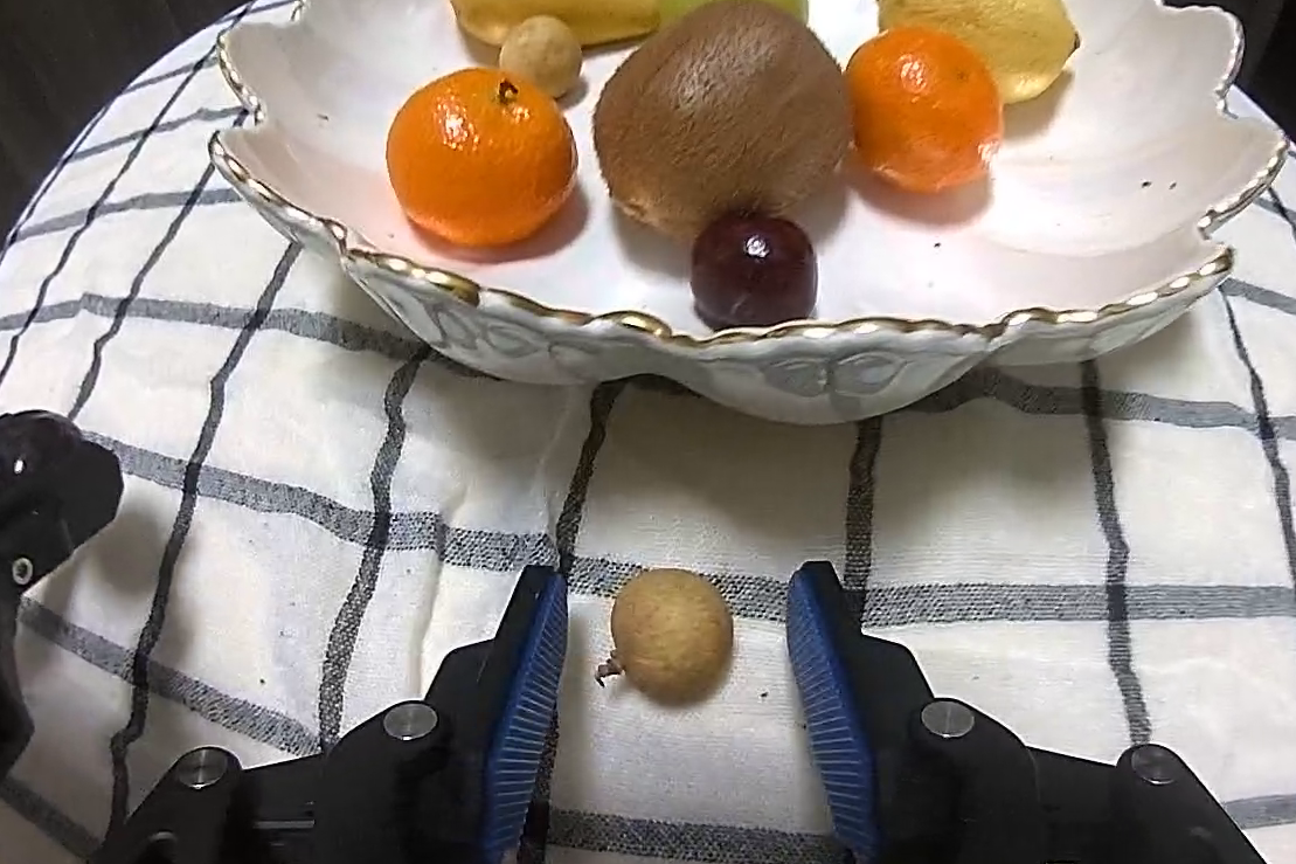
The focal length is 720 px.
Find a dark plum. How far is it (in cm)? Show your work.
Location: (754, 268)
Edge pixels: (691, 272), (816, 263)
Span in pixels = √((816 − 691)² + (272 − 263)²) = 125 px
Actual span ≈ 2.7 cm
Distance = focal length × actual span / span in pixels = 720 × 2.7 / 125 = 15.6 cm
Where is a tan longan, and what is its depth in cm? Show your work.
Location: (671, 635)
Edge pixels: (611, 625), (733, 650)
Span in pixels = √((733 − 611)² + (650 − 625)²) = 125 px
Actual span ≈ 2.2 cm
Distance = focal length × actual span / span in pixels = 720 × 2.2 / 125 = 12.7 cm
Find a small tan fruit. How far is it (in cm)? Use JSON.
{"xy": [540, 55], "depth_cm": 19.9}
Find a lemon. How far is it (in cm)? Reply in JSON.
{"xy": [981, 9], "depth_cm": 17.0}
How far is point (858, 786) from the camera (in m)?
0.07
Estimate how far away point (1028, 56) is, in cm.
17.5
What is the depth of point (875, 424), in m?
0.16
